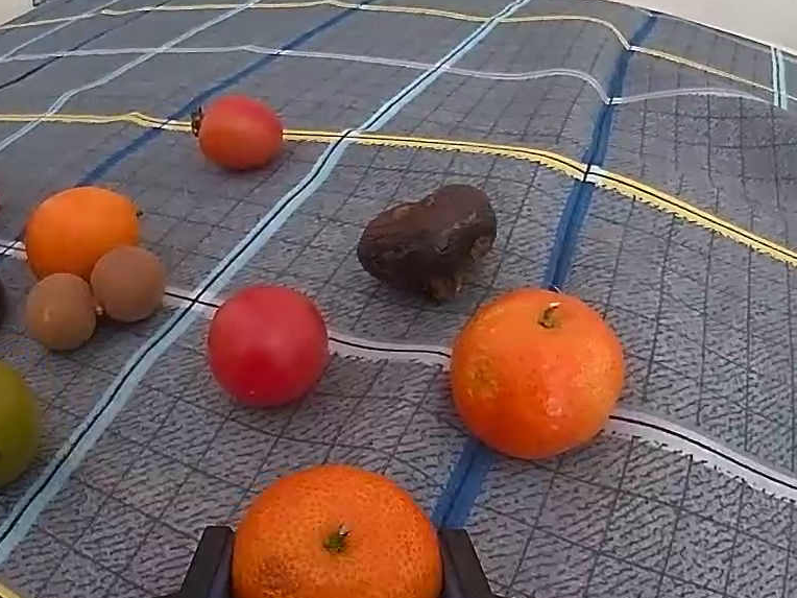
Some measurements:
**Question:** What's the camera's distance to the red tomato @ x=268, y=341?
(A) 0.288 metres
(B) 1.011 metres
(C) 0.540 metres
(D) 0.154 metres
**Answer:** D

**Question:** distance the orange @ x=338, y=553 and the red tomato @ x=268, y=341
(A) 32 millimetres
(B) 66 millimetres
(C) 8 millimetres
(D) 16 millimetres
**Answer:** B

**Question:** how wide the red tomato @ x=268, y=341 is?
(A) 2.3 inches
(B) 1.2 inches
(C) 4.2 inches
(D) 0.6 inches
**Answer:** B

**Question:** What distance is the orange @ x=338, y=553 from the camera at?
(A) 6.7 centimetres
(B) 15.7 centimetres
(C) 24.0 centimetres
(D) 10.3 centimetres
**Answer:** D

